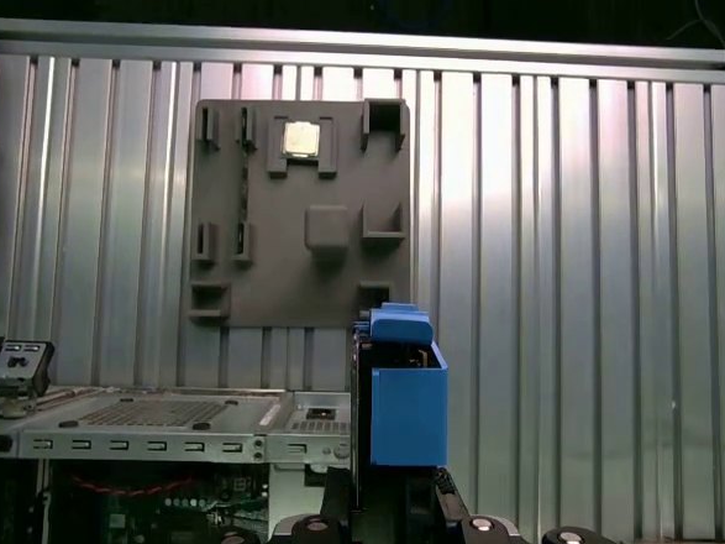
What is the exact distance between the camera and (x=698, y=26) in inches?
54.77

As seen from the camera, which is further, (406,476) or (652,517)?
(652,517)

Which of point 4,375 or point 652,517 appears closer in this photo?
point 4,375

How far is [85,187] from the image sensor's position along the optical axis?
1.515 ft

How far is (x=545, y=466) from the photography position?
17.93 inches

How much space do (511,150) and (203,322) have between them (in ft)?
1.120

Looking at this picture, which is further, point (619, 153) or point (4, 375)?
point (619, 153)

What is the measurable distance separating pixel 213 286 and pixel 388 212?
0.174 metres

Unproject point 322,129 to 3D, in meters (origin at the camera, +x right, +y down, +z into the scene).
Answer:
(-0.037, -0.134, 0.462)

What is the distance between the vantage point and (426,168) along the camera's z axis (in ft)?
1.571

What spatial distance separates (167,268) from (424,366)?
14.94 inches

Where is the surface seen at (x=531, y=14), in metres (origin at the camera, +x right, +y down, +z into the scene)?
(0.471, -0.716, 1.365)

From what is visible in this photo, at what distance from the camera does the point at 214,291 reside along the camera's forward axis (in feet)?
1.422

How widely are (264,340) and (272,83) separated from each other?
25.0cm

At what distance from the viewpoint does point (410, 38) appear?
491mm

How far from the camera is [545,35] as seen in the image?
1362 mm

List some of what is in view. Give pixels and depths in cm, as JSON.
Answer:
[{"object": "disk", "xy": [398, 396], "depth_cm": 12.5}]

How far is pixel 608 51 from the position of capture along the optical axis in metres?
0.498
